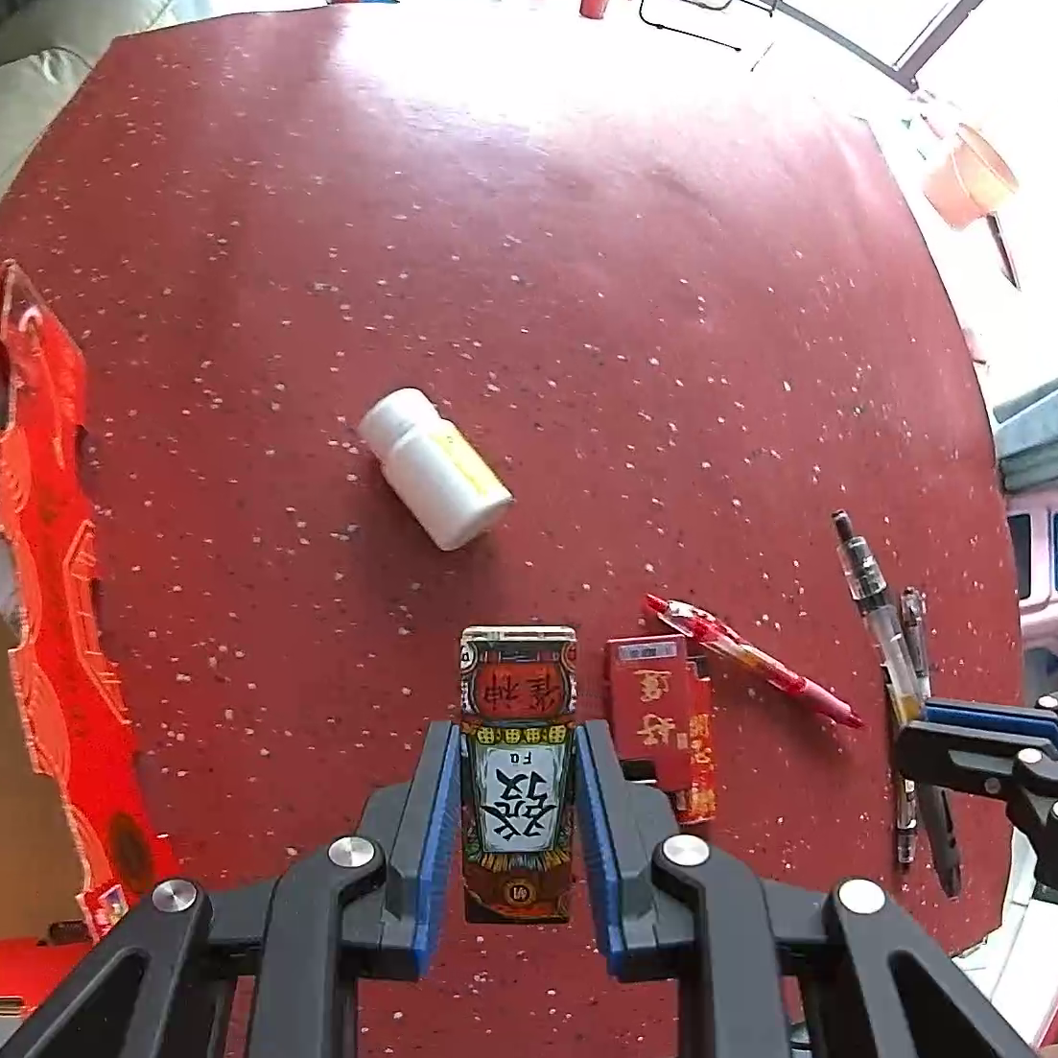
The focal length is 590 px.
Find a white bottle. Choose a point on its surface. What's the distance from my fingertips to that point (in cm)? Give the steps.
Where the fingertips would meet: at (514, 745), depth ≈ 13.1 cm
White bottle: at (434, 466), depth ≈ 21.5 cm
Forward = object depth - fingertip depth = 21.5 - 13.1 = 8.4 cm
Right of the fingertips ≈ -3.0 cm
Down from the fingertips ≈ -8.1 cm
Total distance = sqrt(forward^2 + right^2 + down^2) = sqrt(8.4^2 + (-3.0)^2 + (-8.1)^2) = 12.0 cm
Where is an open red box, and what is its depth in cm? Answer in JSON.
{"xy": [51, 552], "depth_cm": 16.8}
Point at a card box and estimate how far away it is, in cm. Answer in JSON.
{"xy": [518, 773], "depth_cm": 11.4}
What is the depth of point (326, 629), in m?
0.231
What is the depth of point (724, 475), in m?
0.275
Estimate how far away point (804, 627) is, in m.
0.271
